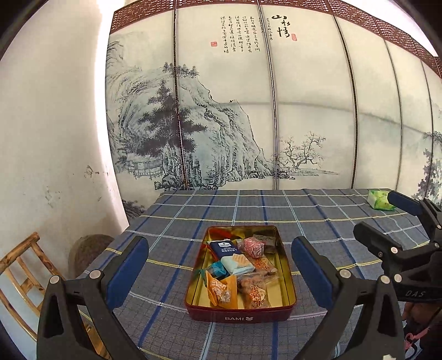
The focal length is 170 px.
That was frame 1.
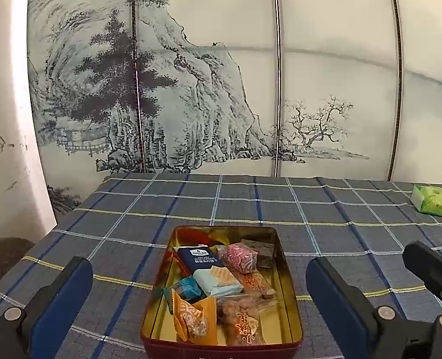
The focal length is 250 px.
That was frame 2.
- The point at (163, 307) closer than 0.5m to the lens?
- yes
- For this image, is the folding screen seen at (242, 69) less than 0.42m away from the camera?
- no
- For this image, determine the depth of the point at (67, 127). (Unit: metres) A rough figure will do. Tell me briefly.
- Close to 0.86m.
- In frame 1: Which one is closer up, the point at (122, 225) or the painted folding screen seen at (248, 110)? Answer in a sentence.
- That's the painted folding screen seen at (248, 110).
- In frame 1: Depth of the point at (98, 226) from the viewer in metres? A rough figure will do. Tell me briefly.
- Depth: 0.87m.
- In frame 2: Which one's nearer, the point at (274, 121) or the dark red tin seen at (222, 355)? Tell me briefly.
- The dark red tin seen at (222, 355), it seems.
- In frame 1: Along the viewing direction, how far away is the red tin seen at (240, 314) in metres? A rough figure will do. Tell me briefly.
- Close to 0.20m.
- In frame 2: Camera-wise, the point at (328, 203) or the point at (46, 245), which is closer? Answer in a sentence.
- The point at (46, 245) is closer.
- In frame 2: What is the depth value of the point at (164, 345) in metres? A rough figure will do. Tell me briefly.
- 0.21m or so.
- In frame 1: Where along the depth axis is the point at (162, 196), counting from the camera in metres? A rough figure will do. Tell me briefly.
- Close to 0.79m.
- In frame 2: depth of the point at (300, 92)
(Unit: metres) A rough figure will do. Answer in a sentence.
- It's about 0.83m away.
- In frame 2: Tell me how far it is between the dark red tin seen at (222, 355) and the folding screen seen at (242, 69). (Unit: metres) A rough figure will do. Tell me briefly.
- About 0.82m, straight-line.
